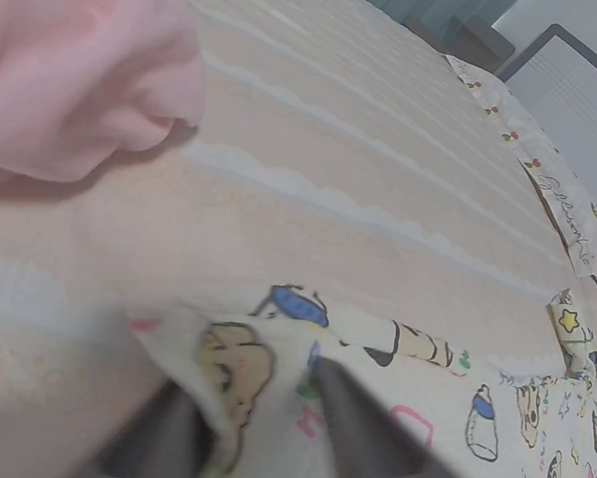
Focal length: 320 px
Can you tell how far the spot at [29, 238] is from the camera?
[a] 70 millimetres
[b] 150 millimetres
[a] 70 millimetres
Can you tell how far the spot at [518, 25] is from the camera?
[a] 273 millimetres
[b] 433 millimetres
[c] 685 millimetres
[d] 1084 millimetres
[d] 1084 millimetres
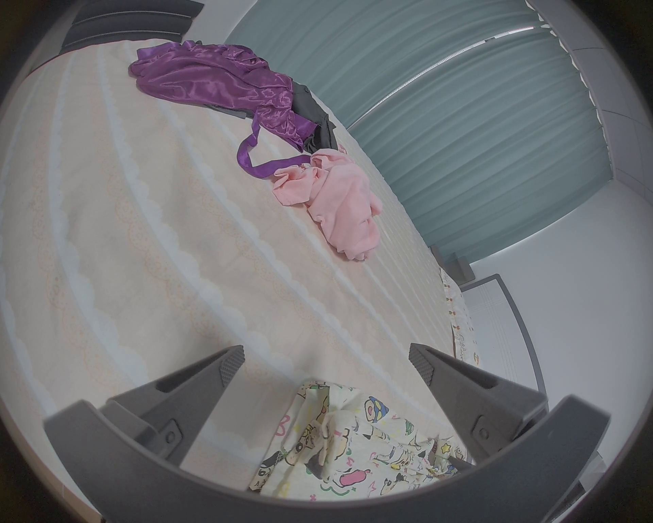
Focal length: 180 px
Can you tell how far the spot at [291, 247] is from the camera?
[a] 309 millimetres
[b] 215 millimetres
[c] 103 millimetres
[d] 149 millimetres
[b] 215 millimetres
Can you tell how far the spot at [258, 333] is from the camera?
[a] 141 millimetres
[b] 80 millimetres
[a] 141 millimetres
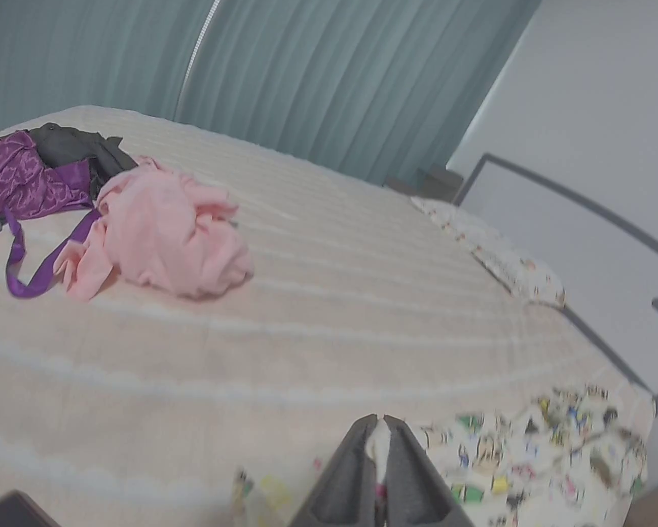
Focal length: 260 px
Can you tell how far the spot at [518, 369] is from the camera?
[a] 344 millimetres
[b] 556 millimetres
[a] 344 millimetres
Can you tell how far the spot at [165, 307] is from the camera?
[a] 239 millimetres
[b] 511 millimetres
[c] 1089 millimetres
[a] 239 millimetres
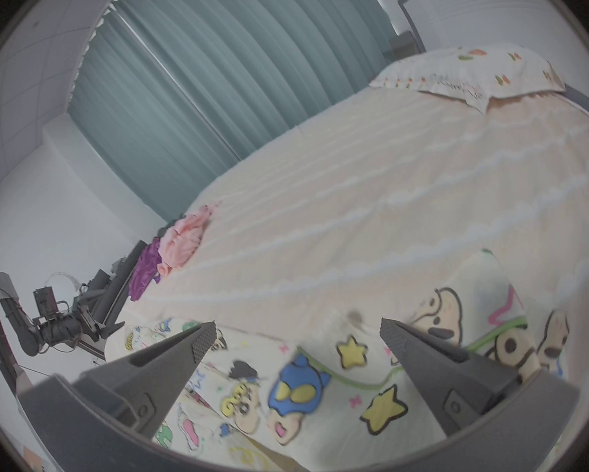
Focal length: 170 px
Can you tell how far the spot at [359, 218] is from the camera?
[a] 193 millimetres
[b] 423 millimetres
[a] 193 millimetres
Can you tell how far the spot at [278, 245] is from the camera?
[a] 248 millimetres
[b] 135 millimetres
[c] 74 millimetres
[a] 248 millimetres
